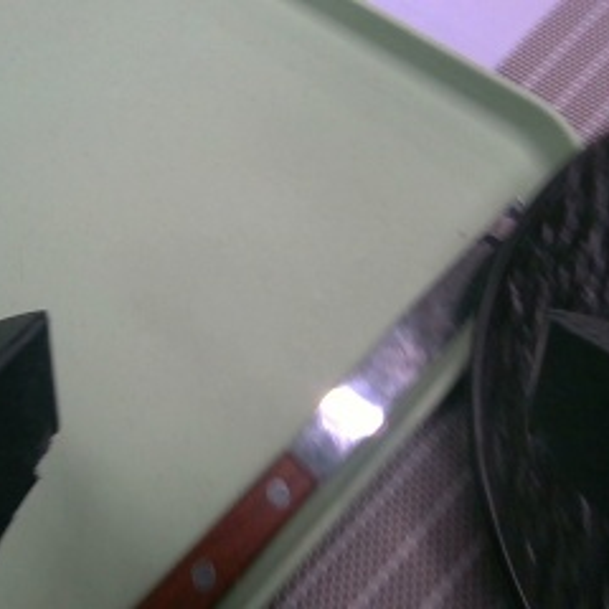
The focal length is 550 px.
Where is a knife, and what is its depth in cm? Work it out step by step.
Pixel: (353, 409)
Opposite edges: (323, 400), (366, 440)
Apparent size = sqrt((366 - 323)^2 + (440 - 400)^2) = 59 px
Real size: about 1.6 cm
Distance = focal length * real size / apparent size = 550 * 1.6 / 59 = 14.9 cm
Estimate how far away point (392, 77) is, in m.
0.197
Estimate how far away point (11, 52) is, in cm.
22.3
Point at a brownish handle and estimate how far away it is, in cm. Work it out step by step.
Pixel: (224, 551)
Opposite edges: (213, 528), (250, 564)
Apparent size = sqrt((250 - 213)^2 + (564 - 528)^2) = 52 px
Real size: about 1.3 cm
Distance = focal length * real size / apparent size = 550 * 1.3 / 52 = 13.8 cm
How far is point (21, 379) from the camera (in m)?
0.083
